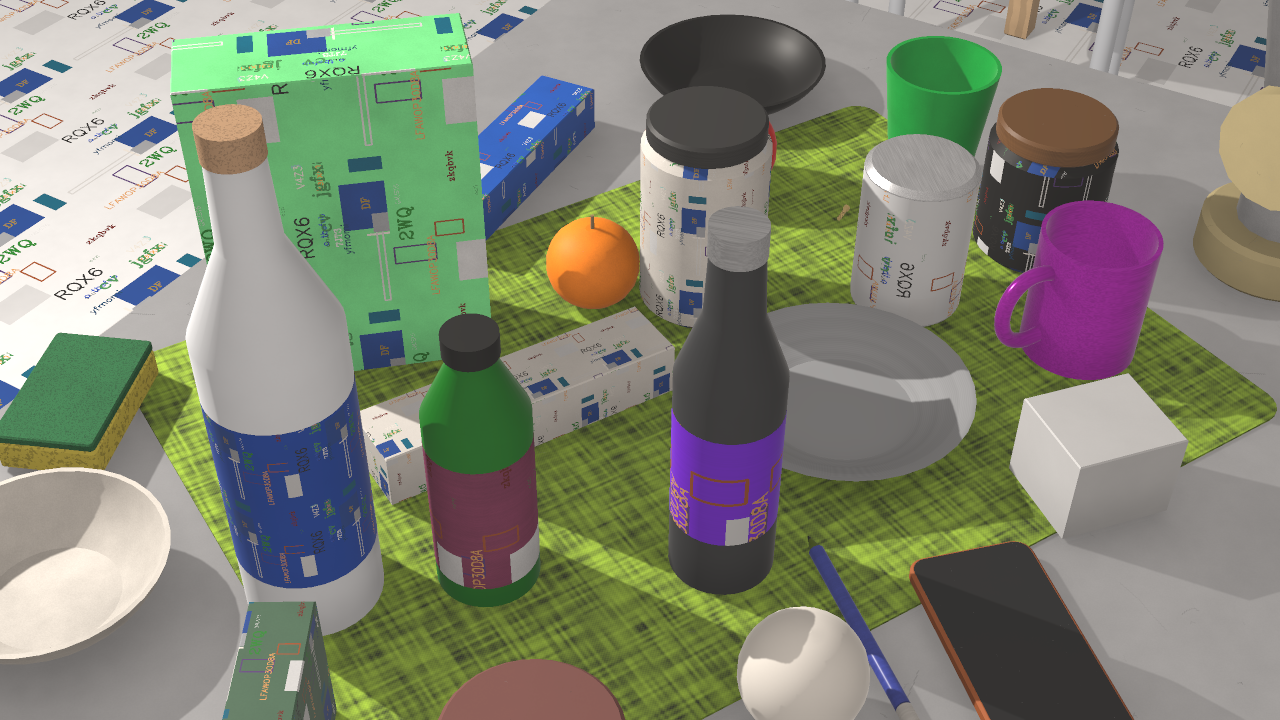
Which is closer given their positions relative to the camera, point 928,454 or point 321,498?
point 321,498

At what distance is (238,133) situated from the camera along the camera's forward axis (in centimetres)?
68.2

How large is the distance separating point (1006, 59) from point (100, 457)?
0.801m

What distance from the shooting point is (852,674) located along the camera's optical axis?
773mm

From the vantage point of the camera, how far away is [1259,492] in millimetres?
946

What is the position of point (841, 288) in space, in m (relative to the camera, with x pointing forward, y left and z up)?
(1.091, -0.139, 0.049)

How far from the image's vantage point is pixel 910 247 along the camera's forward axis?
101.1 centimetres

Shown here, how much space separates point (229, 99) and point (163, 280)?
5.014 ft

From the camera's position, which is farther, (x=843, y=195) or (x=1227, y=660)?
(x=843, y=195)

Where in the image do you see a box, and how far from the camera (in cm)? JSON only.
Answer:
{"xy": [1096, 455], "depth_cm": 88.4}

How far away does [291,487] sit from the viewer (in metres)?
0.783

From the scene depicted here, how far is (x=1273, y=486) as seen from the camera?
0.950 metres

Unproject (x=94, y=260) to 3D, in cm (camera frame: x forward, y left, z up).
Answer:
(236.8, 81.4, 14.8)

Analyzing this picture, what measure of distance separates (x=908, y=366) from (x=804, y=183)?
225 mm

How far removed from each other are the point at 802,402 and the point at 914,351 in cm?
8.4

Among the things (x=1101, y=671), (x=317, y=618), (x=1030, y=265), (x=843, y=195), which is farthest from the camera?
(x=843, y=195)

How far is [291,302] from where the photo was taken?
732 mm

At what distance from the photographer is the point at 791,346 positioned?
3.374ft
